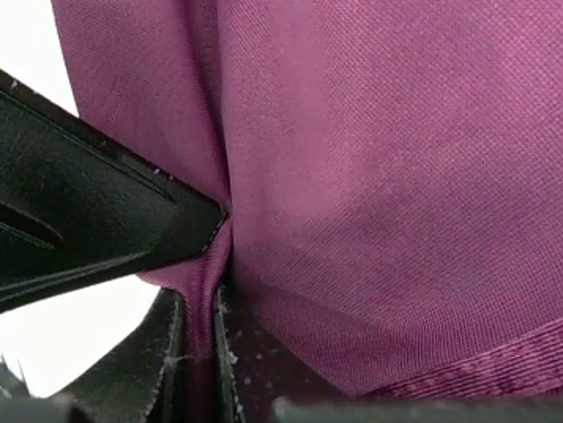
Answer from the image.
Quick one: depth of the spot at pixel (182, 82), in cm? 13.4cm.
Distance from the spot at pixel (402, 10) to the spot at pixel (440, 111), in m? 0.017m.
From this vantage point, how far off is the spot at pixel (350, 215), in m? 0.118m.
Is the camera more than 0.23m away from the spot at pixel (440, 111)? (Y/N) N.
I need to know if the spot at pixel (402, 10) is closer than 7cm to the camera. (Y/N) N.
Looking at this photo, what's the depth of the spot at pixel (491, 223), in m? 0.102m.
